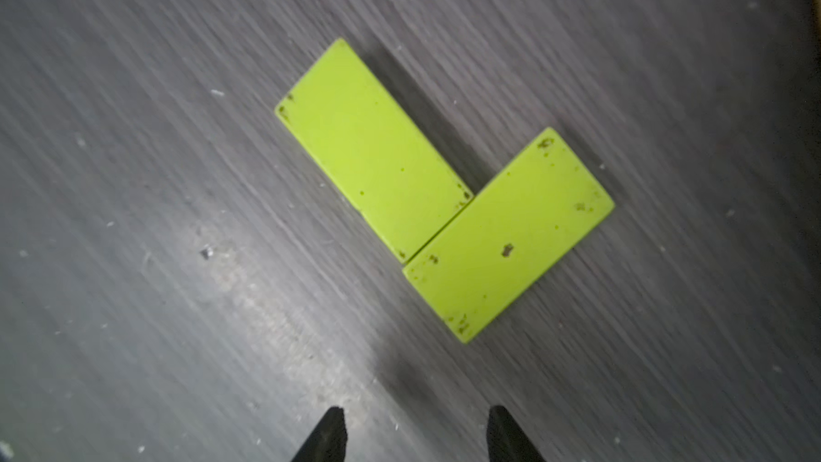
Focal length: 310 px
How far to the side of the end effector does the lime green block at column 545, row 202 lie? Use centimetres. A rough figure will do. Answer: right 4
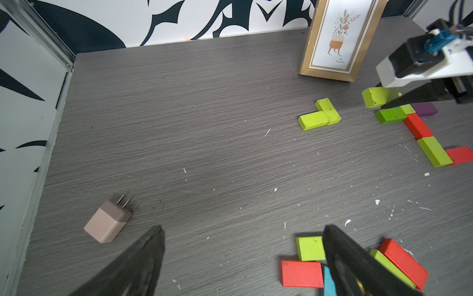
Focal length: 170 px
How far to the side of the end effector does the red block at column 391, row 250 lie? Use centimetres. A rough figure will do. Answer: right 24
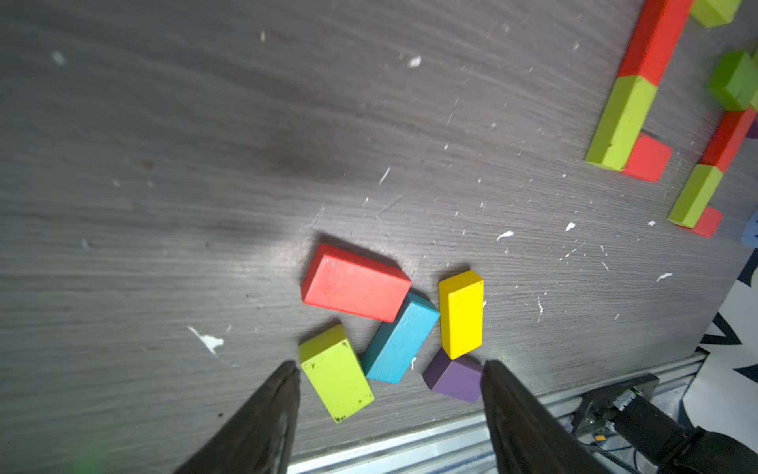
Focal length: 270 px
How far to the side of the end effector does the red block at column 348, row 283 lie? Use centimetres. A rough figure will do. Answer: left 2
